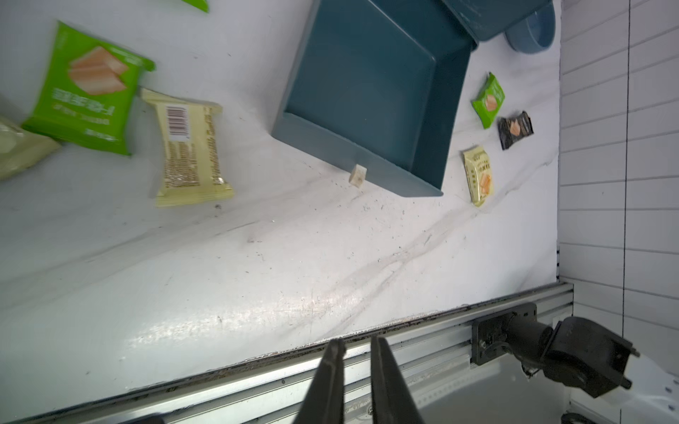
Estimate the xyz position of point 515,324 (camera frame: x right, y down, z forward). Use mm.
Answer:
(294, 184, 418)

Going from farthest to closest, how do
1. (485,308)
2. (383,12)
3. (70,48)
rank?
1. (485,308)
2. (383,12)
3. (70,48)

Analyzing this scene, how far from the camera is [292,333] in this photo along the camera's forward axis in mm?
252

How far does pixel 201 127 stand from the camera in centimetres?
19.3

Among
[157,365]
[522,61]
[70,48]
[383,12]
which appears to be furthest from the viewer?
[522,61]

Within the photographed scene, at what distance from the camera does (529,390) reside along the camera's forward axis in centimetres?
50.9

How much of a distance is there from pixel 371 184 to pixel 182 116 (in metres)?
0.20

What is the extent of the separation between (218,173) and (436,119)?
0.26 m

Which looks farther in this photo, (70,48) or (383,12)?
(383,12)

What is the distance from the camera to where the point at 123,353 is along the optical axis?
0.18 m

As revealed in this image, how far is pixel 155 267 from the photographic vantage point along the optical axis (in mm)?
194

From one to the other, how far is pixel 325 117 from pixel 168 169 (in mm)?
155

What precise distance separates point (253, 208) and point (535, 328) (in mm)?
471

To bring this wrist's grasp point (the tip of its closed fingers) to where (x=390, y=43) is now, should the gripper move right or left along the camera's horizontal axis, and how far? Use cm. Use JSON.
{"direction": "right", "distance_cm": 5.5}

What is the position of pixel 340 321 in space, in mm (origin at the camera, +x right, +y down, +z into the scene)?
(-8, 121, 281)

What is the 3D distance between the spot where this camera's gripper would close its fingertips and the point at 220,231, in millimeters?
171

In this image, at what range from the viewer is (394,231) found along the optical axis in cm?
31.7

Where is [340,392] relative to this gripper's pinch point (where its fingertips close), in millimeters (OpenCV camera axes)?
(-3, 3, -20)

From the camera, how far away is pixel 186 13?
0.20m

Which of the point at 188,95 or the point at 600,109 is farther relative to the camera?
the point at 600,109

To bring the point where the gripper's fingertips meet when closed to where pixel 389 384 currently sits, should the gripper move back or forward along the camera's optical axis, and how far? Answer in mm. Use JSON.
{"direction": "back", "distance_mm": 27}

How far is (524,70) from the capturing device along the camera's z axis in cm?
47.0

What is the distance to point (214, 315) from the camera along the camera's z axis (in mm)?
215

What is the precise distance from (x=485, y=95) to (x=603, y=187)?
1.323 ft

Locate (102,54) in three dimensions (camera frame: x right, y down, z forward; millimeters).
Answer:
(-175, -105, 169)

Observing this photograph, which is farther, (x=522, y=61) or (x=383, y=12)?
(x=522, y=61)

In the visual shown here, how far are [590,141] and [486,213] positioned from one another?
1.229ft
